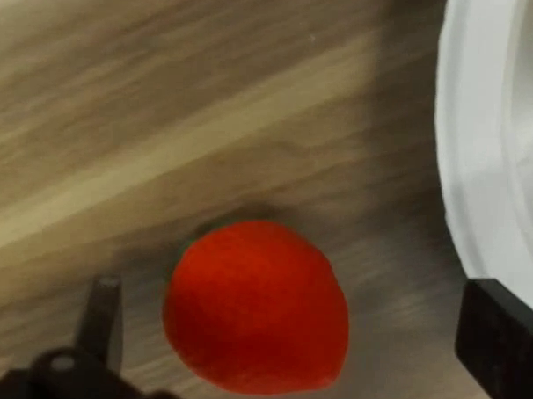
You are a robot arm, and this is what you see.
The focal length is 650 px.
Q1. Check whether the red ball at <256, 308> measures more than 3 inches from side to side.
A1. nope

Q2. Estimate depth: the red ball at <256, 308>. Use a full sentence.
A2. The camera sees the red ball at <256, 308> at a depth of 14.4 centimeters.

